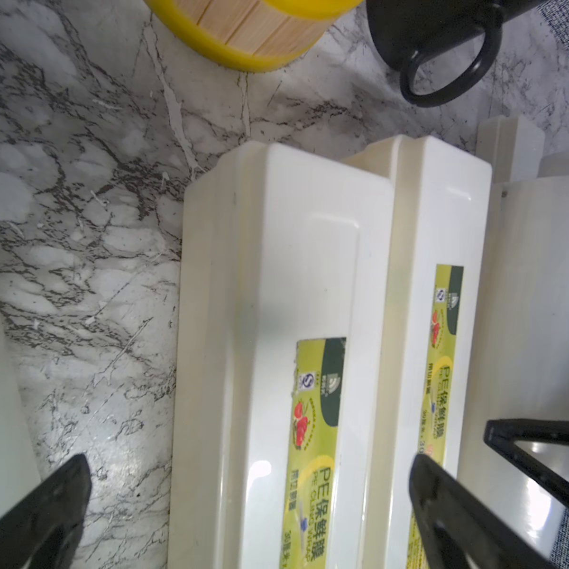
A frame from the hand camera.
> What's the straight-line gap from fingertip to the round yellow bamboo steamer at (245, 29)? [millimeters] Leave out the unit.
191
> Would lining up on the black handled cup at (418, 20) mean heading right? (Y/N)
Y
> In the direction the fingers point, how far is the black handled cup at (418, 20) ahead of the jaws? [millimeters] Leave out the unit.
218
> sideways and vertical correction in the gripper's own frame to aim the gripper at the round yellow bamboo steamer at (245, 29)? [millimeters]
right 1; up 127
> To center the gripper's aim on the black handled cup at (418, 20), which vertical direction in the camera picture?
up
